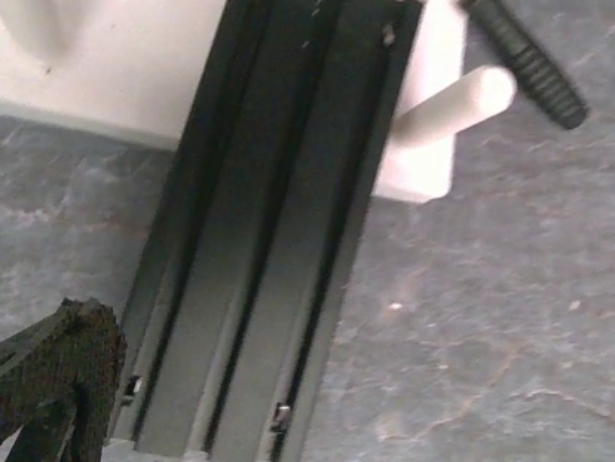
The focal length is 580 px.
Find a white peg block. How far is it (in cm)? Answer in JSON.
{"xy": [485, 92], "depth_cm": 16.0}
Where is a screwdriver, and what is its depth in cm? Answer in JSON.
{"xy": [541, 79], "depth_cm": 24.4}
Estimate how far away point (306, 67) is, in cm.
18.2
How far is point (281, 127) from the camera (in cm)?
17.6
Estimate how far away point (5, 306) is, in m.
0.170
